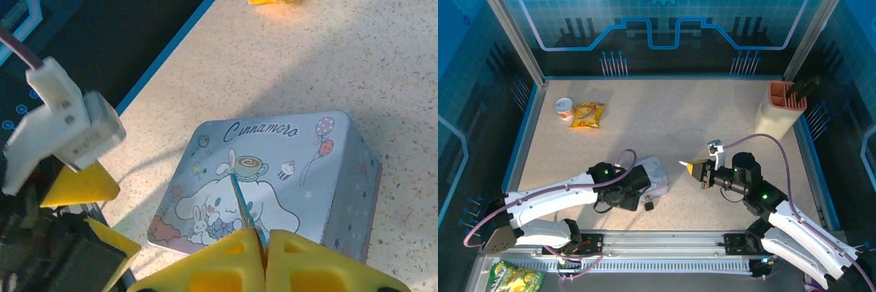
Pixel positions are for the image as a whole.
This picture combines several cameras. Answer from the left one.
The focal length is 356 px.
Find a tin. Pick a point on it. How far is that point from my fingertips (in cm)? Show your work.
Where the fingertips would meet: pixel (265, 249), depth ≈ 9.3 cm
Tin: pixel (267, 169), depth ≈ 27.9 cm
Ahead = object depth − fingertip depth = 27.9 − 9.3 = 18.6 cm
Right of the fingertips ≈ 0.4 cm
Down from the fingertips ≈ 0.6 cm
Distance = √(ahead² + right² + down²) = √(18.6² + 0.4² + 0.6²) = 18.6 cm
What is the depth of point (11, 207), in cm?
21.8
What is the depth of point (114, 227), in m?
0.490
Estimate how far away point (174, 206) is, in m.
0.317
